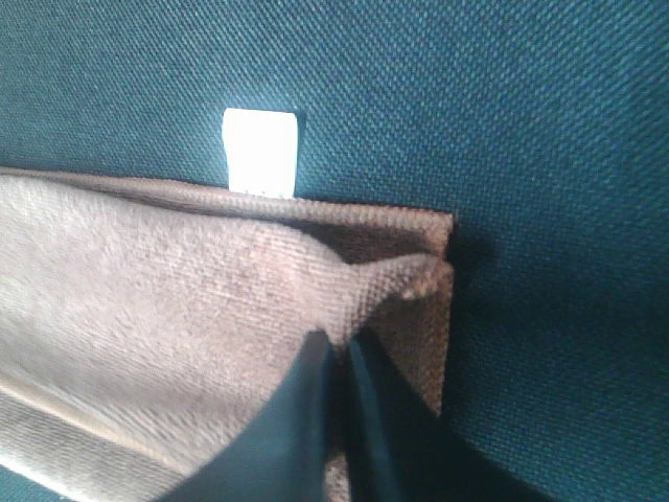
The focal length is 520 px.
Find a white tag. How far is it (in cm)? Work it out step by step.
Pixel: (258, 138)
Edge pixels: (255, 193), (261, 111)
Size in the image = sqrt((261 - 255)^2 + (193 - 111)^2) = 82 px
Actual size: about 2.3 cm
Distance = focal length * actual size / size in the image = 520 * 2.3 / 82 = 14.6 cm
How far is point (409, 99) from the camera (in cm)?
13.0
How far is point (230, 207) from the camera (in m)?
0.153
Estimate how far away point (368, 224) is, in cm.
13.6
